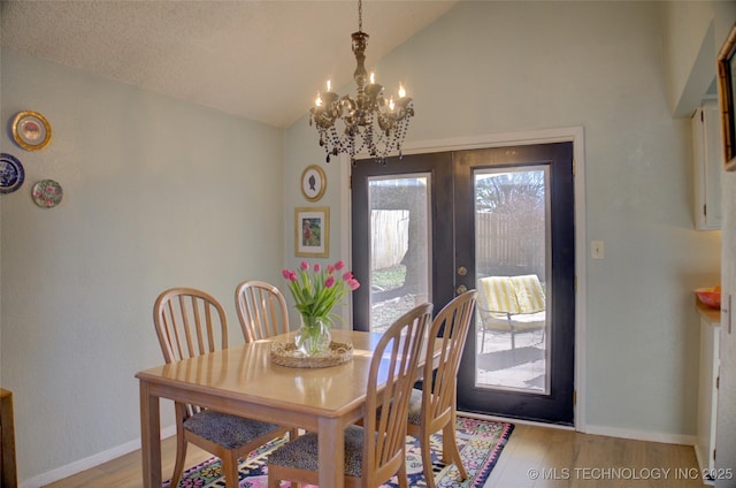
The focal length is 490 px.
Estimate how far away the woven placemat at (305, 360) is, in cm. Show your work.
Edge pixels: (270, 355), (353, 354)
True size ≈ 34.9 cm
Size in the image = √((353 − 270)² + (355 − 354)²) = 83 px
Depth = focal length × true size / size in the image = 490 × 34.9 / 83 = 206.0 cm
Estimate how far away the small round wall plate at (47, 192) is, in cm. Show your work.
Edge pixels: (30, 194), (63, 194)
True size ≈ 16.4 cm
Size in the image = 63 − 30 = 33 px
Depth = focal length × true size / size in the image = 490 × 16.4 / 33 = 243.5 cm
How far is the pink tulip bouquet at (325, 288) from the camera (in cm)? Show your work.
Edge pixels: (287, 285), (360, 285)
True size ≈ 30.4 cm
Size in the image = 360 − 287 = 73 px
Depth = focal length × true size / size in the image = 490 × 30.4 / 73 = 204.1 cm
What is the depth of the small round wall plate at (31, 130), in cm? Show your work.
Edge pixels: (10, 130), (52, 130)
True size ≈ 20.7 cm
Size in the image = 52 − 10 = 42 px
Depth = focal length × true size / size in the image = 490 × 20.7 / 42 = 241.5 cm
